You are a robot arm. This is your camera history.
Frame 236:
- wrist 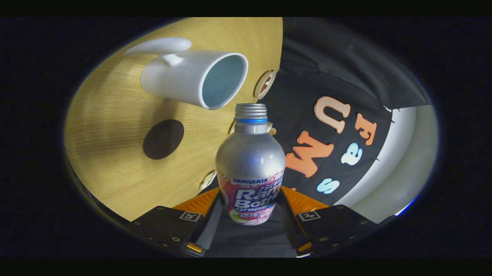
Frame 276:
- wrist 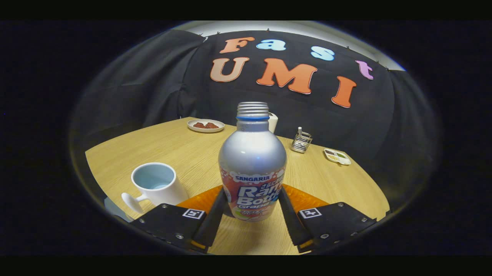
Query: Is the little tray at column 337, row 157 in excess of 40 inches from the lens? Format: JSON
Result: {"value": false}
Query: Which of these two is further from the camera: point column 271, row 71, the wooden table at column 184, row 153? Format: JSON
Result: {"value": "point column 271, row 71"}
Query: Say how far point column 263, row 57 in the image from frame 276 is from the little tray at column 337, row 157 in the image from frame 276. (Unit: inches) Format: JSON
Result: {"value_in": 38.9}
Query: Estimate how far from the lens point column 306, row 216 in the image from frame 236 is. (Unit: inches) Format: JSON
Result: {"value_in": 2.6}
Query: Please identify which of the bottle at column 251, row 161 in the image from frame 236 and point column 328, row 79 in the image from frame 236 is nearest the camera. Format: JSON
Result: {"value": "bottle at column 251, row 161 in the image from frame 236"}
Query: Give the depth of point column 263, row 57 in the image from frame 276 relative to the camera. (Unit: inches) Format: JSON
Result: {"value_in": 30.1}
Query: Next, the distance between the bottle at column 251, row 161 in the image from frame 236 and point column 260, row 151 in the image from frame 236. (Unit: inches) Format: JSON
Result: {"value_in": 0.5}
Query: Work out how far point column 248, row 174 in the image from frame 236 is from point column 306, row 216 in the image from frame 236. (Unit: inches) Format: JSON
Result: {"value_in": 2.4}
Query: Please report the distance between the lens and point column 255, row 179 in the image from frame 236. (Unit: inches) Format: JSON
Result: {"value_in": 3.8}
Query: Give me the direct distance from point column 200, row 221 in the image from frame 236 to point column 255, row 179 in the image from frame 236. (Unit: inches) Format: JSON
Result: {"value_in": 2.3}
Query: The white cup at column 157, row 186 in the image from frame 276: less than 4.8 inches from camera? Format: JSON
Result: {"value": false}
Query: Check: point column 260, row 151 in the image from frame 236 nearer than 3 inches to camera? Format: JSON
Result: {"value": false}
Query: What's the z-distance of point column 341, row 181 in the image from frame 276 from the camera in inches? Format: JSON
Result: {"value_in": 15.2}
